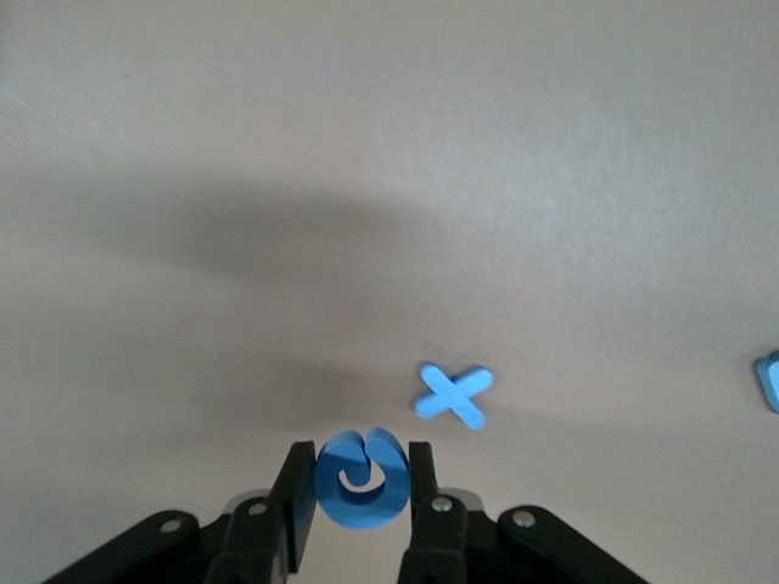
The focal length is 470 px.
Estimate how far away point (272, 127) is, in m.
0.199
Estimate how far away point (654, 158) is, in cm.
19.7
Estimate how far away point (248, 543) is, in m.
0.099
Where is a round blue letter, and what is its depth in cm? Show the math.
Position in the image: (362, 478)
Opposite edges: (357, 432), (366, 529)
Apparent size = √((366 − 357)² + (529 − 432)²) = 97 px
Physical size ≈ 2.9 cm
Depth = focal length × physical size / apparent size = 470 × 2.9 / 97 = 14.1 cm
